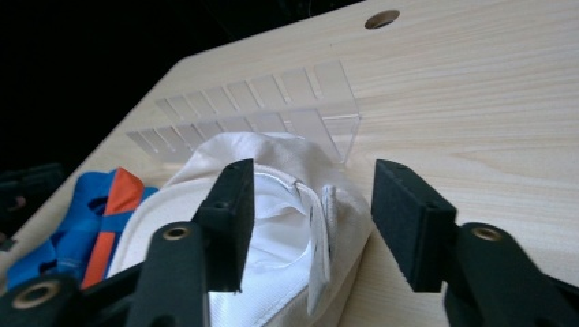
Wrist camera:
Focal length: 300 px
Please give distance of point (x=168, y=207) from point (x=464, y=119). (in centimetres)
27.6

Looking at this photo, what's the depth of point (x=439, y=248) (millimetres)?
73

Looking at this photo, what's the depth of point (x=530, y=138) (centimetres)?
20.6

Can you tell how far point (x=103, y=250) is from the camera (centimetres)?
29.2

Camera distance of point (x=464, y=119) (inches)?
9.5

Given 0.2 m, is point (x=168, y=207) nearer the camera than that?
no

